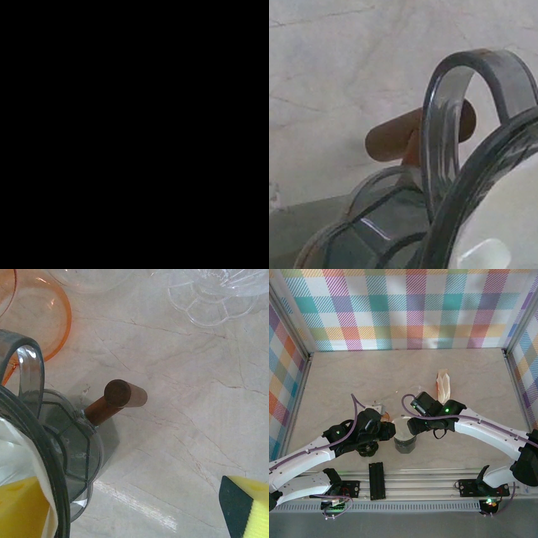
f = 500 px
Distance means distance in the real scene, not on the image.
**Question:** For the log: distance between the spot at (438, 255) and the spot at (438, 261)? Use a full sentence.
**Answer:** The distance separating the spot at (438, 255) and the spot at (438, 261) is roughly 1 millimetre.

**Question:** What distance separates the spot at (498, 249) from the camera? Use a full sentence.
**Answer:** The spot at (498, 249) lies at roughly 101 millimetres from the camera.

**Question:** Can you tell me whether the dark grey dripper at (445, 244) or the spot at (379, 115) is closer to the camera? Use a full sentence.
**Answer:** Between the spot at (379, 115) and the dark grey dripper at (445, 244), the nearer to the camera turns out to be the dark grey dripper at (445, 244).

